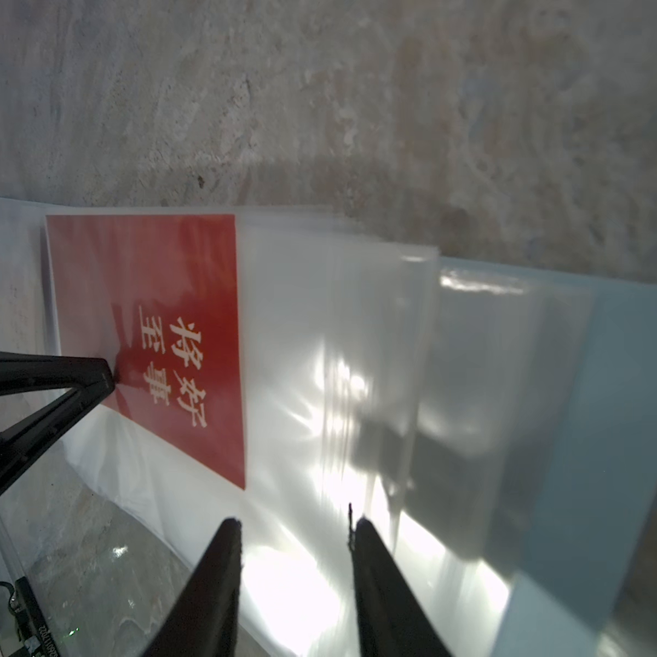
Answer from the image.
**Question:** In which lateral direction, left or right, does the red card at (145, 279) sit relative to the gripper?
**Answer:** Left.

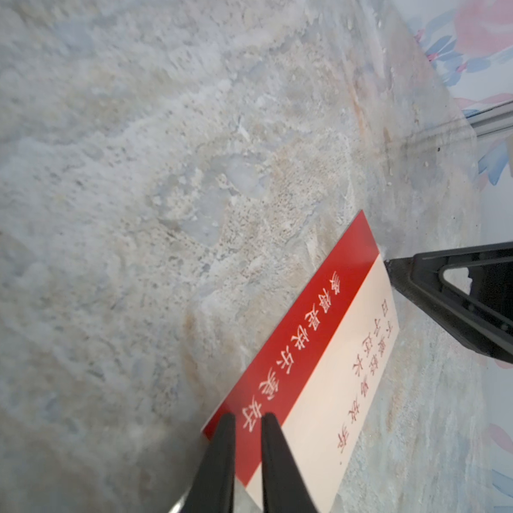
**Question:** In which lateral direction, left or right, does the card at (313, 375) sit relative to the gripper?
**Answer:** Right.

